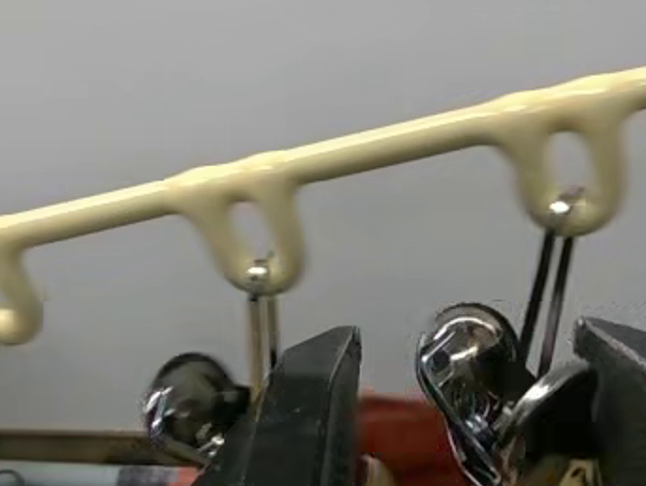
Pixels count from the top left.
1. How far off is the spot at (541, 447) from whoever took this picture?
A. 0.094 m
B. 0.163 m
A
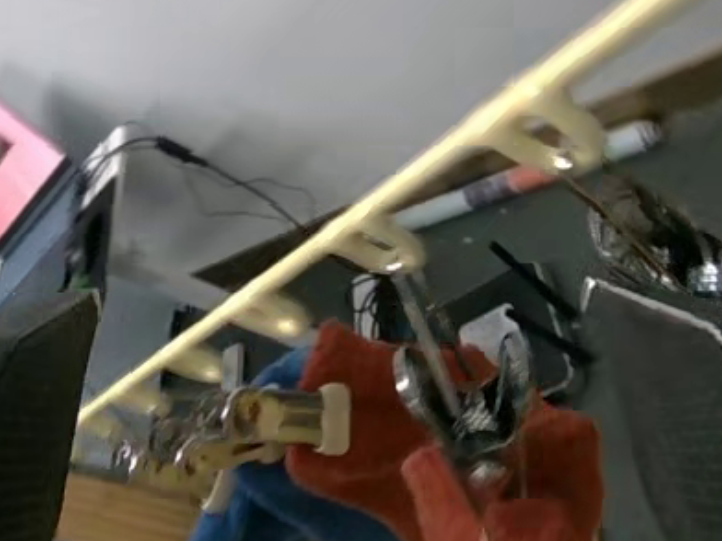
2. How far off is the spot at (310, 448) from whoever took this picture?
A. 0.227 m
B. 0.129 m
A
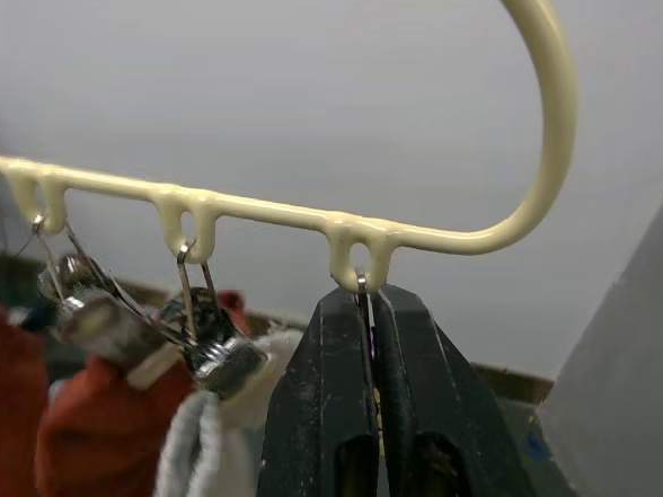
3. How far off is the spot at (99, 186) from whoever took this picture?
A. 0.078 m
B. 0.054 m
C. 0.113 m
C
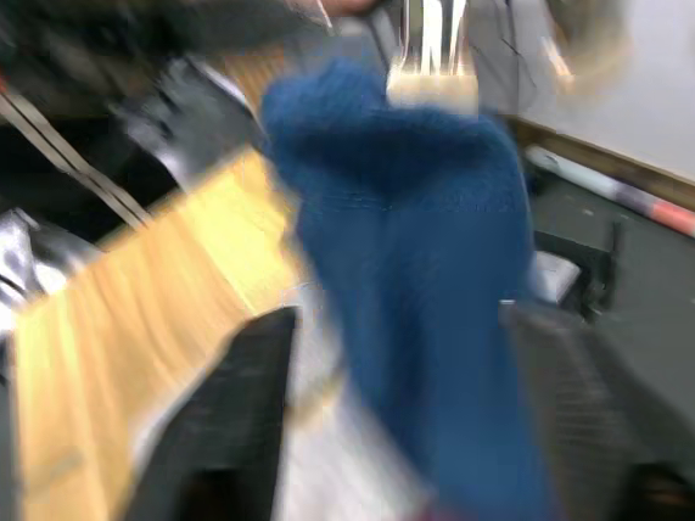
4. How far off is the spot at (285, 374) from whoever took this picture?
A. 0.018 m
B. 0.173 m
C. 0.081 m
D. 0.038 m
C
